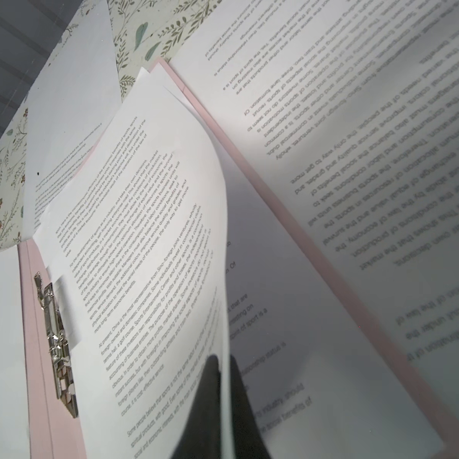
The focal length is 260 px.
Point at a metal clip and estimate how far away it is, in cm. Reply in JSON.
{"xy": [52, 319], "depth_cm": 24.1}
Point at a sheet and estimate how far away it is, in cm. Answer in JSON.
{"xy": [412, 118], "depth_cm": 12.6}
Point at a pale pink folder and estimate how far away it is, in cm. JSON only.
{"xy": [443, 419], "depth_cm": 9.9}
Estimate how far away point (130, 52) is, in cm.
28.6
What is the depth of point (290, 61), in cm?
17.1
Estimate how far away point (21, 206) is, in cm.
35.5
